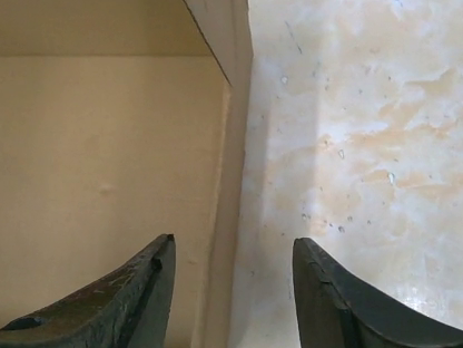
The axial distance from the jaws to the cardboard near [66, 103] is 14.4 cm.
In the left-right direction, the cardboard near [66, 103] is displaced from the claw by 10.7 cm to the left.
